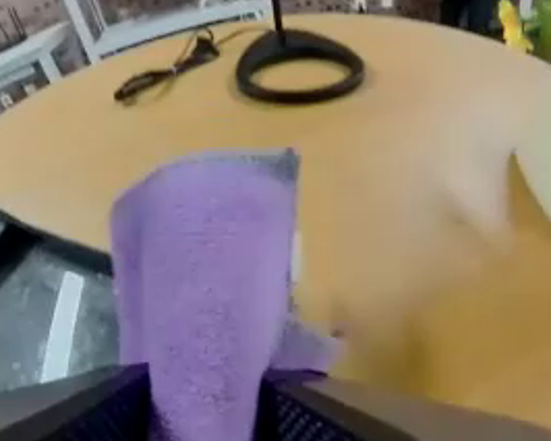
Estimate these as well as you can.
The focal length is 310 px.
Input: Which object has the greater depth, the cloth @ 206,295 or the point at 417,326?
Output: the point at 417,326
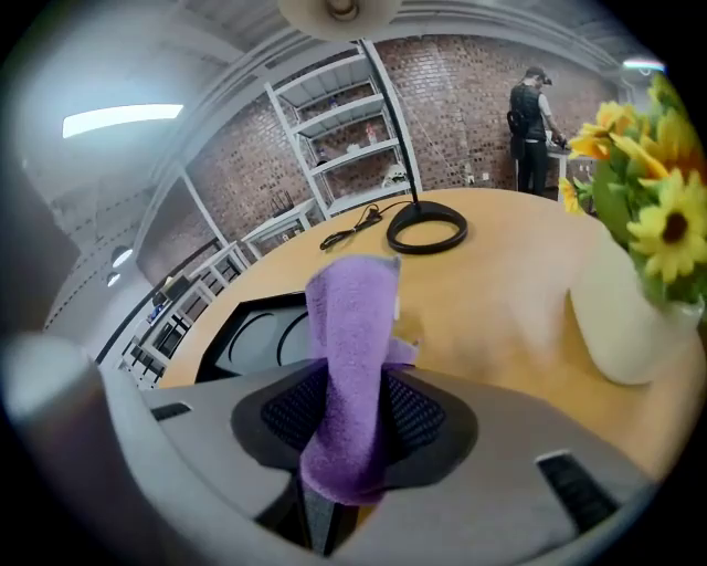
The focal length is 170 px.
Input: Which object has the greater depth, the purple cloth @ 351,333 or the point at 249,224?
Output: the point at 249,224
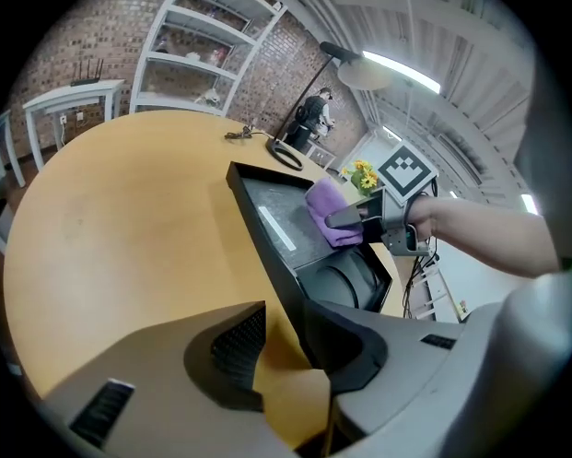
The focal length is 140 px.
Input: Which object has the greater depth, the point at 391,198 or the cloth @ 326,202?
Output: the cloth @ 326,202
